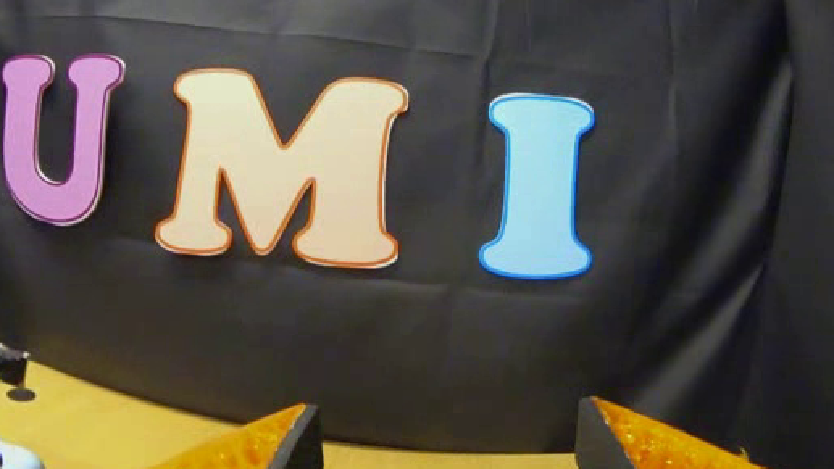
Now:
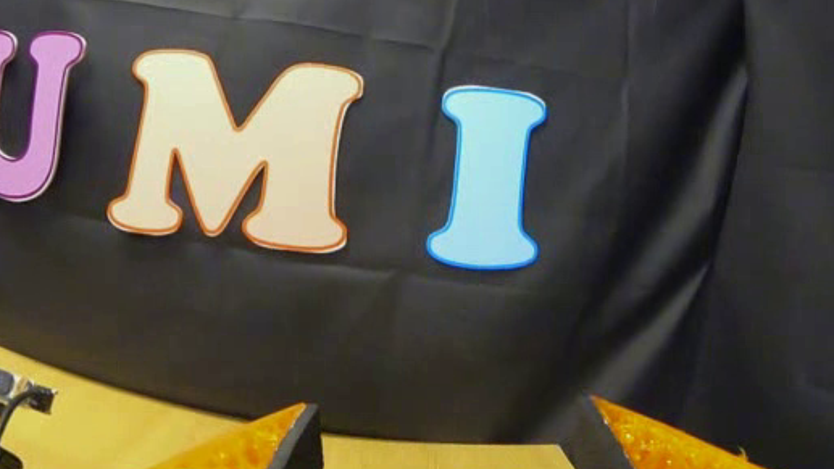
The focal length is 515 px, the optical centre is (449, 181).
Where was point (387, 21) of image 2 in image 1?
[428, 32]
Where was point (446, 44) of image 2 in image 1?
[489, 52]
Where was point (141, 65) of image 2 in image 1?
[182, 85]
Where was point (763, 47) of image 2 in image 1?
[806, 41]
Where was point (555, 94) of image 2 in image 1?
[602, 98]
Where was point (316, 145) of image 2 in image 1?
[364, 160]
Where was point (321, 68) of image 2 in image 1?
[365, 82]
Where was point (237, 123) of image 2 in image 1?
[283, 140]
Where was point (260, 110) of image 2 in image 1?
[305, 127]
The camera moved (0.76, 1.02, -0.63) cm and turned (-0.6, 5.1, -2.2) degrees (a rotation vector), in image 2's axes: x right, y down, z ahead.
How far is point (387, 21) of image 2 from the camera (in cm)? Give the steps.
In image 1: (428, 32)
Lens distortion: too large to triangulate
Depth by eye ≈ 76.6 cm
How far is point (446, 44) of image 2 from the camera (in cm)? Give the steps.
In image 1: (489, 52)
Lens distortion: too large to triangulate
Depth by eye ≈ 78.4 cm
